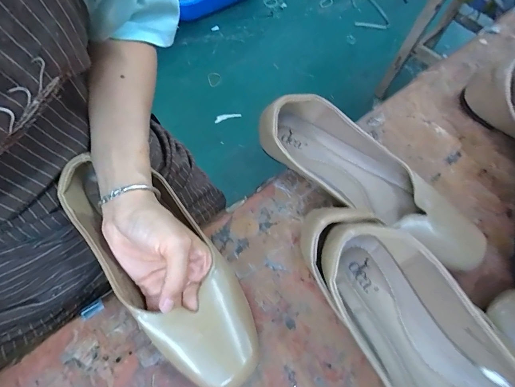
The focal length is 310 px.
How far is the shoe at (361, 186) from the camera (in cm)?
31.8
